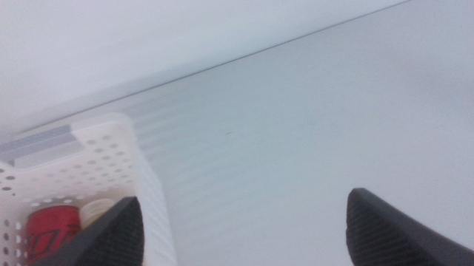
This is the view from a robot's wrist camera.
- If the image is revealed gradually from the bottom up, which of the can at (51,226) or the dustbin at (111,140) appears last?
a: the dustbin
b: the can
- a
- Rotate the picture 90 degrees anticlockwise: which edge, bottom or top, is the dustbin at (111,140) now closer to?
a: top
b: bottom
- b
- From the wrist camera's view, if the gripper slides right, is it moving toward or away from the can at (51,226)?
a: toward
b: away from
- b
